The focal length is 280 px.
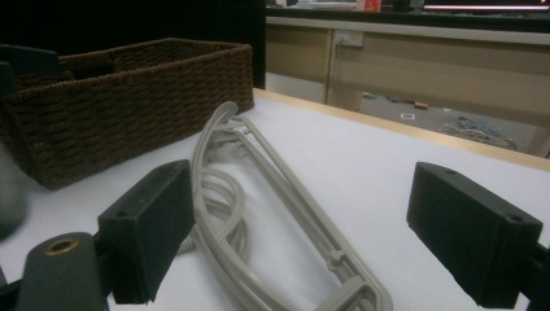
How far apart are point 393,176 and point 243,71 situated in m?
0.330

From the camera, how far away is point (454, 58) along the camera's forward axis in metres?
1.406

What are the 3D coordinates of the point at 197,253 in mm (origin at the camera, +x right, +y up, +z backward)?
(-71, -91, -261)

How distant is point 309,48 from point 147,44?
139.5 centimetres

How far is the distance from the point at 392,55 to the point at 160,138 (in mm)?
1520

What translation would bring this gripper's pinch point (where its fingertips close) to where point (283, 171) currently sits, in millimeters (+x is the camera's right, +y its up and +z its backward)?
(2, -12, -216)

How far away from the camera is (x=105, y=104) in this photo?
358 millimetres

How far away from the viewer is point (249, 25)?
1.284m

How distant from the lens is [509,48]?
125.6 cm

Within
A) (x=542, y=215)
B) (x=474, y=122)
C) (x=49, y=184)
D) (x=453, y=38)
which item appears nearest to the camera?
(x=542, y=215)

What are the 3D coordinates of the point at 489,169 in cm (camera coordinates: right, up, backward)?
(29.3, -1.9, -38.1)

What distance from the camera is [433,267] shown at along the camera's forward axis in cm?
24.5

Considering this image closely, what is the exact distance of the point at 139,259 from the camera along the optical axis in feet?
0.215

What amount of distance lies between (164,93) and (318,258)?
1.045 ft

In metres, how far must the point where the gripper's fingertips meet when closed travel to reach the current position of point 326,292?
0.158

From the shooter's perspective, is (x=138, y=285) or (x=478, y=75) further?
(x=478, y=75)

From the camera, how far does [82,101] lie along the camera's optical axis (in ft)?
1.104

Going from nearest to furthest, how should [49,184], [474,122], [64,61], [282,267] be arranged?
[282,267] < [49,184] < [64,61] < [474,122]

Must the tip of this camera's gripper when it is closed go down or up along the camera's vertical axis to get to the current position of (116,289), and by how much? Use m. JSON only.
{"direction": "down", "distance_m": 0.026}

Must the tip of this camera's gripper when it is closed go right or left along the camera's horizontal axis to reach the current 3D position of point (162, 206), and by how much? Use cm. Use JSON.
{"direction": "left", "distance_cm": 3.9}

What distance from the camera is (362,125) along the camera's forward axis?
20.06 inches

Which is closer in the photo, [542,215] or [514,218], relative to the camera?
[514,218]

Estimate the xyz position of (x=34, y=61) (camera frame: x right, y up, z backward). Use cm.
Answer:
(-23.7, 9.3, -27.7)

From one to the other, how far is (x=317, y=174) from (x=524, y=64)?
1.432 m

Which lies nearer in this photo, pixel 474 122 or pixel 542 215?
pixel 542 215

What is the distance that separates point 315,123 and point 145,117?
0.934 feet

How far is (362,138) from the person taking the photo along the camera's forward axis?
465 millimetres
